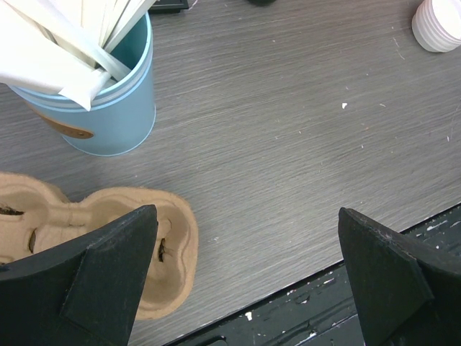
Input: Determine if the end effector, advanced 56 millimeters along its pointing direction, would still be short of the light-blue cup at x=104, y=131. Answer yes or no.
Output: yes
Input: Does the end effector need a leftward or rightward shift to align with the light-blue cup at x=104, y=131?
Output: Left for the light-blue cup at x=104, y=131.
